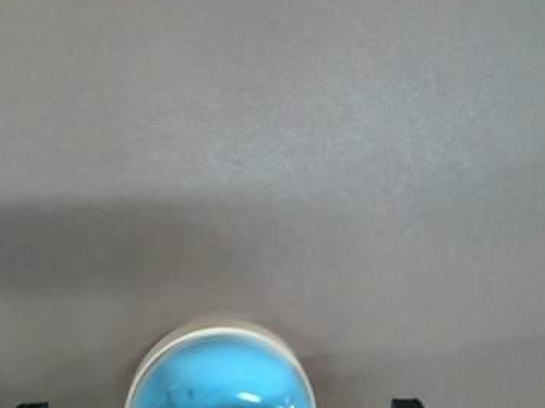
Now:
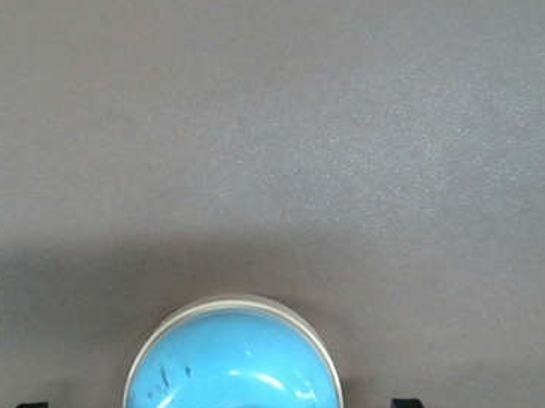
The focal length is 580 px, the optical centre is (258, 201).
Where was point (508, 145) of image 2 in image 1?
[466, 195]
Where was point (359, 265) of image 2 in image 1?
[333, 294]
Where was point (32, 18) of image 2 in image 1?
[43, 56]
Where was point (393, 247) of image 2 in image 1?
[364, 280]
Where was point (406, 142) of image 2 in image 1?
[380, 189]
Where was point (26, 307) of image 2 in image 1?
[32, 324]
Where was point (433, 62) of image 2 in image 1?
[407, 118]
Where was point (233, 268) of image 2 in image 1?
[223, 294]
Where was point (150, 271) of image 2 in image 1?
[148, 294]
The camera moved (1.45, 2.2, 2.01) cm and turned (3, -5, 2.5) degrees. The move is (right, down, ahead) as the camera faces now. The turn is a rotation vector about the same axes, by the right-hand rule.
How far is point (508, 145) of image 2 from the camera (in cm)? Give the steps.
In image 1: (466, 195)
Lens distortion: small
Without the rotation = (466, 195) rotated by (-3, 5, -2.5) degrees = (525, 215)
Parallax in y = 215 − 145 = 70 px
Pixels from centre = 215 − 201 = 14 px
Depth = (focal length × move down − pixels from centre × move ahead) / parallax = (580 × 2.2 − 14 × 2.01) / 70 = (1276 − 28.14) / 70 = 1247.86 / 70 = 17.8 cm
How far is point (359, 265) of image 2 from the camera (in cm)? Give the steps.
In image 1: (333, 294)
Lens distortion: small
Without the rotation = (333, 294) rotated by (-3, 5, -2.5) degrees = (391, 323)
Parallax in y = 323 − 265 = 58 px
Pixels from centre = 323 − 201 = 122 px
Depth = (focal length × move down − pixels from centre × move ahead) / parallax = (580 × 2.2 − 122 × 2.01) / 58 = (1276 − 245.22) / 58 = 1030.78 / 58 = 17.8 cm
